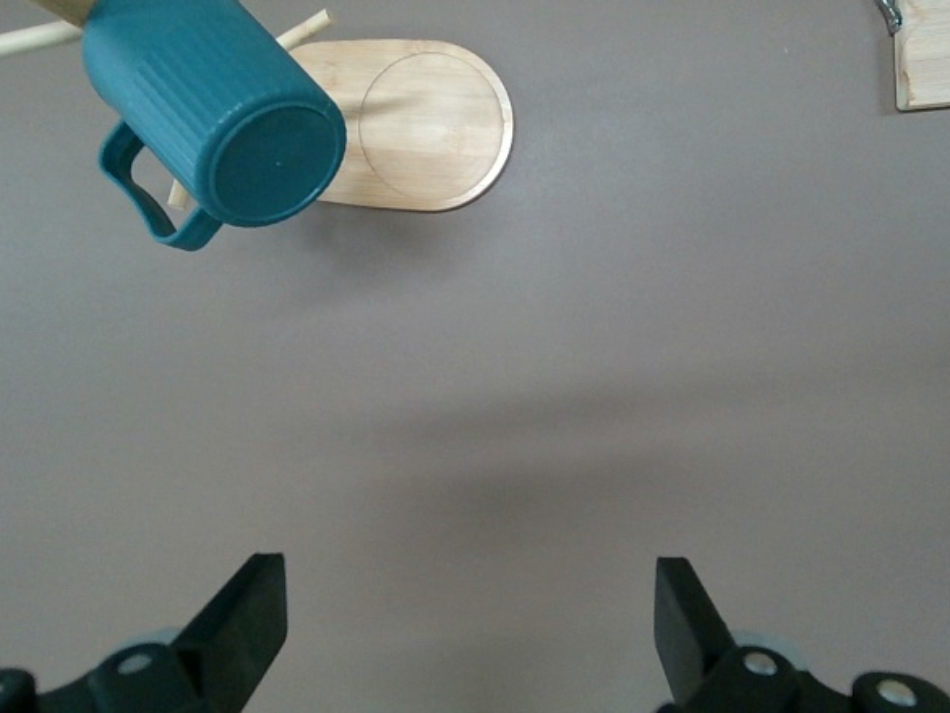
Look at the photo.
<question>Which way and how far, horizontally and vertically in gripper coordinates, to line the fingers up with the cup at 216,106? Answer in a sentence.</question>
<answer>To line the gripper up with the cup at 216,106 in its own frame, it should move 4.3 inches left and 5.7 inches up.</answer>
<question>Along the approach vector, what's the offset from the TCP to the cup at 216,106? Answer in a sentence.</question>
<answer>In the pointing direction, the distance still to close between the jaws and the cup at 216,106 is 4.0 inches.</answer>
